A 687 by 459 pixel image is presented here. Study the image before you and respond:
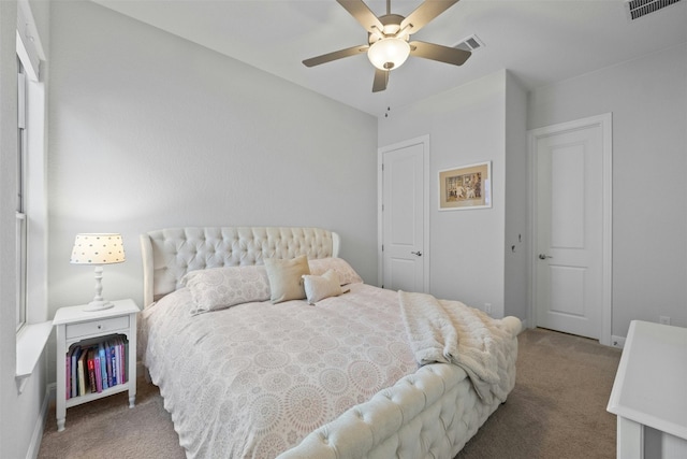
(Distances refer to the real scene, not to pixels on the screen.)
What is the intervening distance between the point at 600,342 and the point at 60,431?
467 cm

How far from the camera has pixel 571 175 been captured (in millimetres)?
3285

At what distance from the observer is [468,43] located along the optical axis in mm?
2607

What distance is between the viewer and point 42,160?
1880 mm

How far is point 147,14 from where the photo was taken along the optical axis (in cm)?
230

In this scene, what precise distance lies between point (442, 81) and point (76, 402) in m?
4.27

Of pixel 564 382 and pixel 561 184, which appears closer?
pixel 564 382

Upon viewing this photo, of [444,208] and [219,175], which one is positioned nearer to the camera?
[219,175]

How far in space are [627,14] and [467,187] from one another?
6.01 ft

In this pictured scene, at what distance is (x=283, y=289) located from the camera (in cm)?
237

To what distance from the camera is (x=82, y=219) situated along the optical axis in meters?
2.15

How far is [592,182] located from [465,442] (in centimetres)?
315

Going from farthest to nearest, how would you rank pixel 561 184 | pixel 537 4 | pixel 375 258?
pixel 375 258
pixel 561 184
pixel 537 4

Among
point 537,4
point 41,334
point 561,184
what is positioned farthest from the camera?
point 561,184

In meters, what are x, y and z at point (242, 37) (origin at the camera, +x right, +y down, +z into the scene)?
(-0.91, -1.72, 2.55)

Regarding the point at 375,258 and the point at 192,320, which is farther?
the point at 375,258

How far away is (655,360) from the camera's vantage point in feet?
3.39

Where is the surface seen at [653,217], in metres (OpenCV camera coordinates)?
(3.01, -0.11, 2.77)

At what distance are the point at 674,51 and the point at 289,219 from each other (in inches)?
160

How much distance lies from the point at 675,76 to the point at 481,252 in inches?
91.9

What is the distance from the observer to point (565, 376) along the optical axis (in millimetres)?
2389

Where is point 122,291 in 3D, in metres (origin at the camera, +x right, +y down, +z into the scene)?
(-1.79, 0.50, 2.31)

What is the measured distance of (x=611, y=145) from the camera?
9.81 feet
